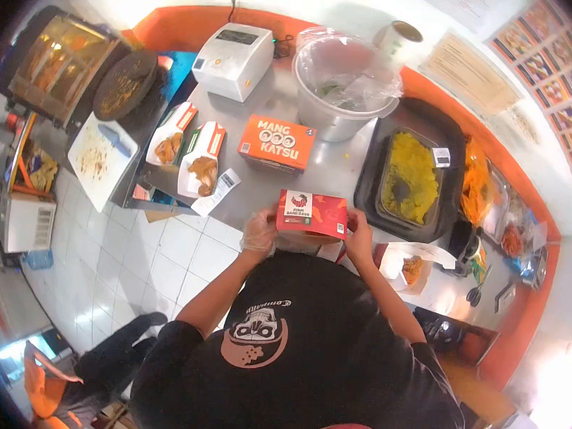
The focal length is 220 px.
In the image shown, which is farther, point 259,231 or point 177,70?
point 177,70

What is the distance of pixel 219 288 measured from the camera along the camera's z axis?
450 millimetres

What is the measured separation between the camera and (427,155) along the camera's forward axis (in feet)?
1.934

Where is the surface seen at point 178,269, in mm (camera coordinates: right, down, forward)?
(-823, 419, 1503)

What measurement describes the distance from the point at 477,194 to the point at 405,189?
1.042ft

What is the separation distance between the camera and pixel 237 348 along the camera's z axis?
0.678ft

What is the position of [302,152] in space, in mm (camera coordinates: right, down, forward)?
(38, -151, 519)

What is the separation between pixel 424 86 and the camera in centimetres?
52.7

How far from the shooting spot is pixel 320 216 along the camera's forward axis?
525mm

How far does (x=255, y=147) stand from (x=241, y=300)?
1.164 feet

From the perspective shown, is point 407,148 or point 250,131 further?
point 407,148

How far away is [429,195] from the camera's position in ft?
1.917

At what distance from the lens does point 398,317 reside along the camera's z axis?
1.280 feet

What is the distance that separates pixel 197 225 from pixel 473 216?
1.559 metres

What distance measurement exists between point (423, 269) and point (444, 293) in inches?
7.81

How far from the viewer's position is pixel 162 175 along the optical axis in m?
0.626

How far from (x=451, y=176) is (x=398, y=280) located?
395mm

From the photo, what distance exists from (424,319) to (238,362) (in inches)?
60.81

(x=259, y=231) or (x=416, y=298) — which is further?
(x=416, y=298)

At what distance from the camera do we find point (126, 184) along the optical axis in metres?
0.635

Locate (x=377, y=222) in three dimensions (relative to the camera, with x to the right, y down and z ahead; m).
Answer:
(0.285, 0.024, 0.648)
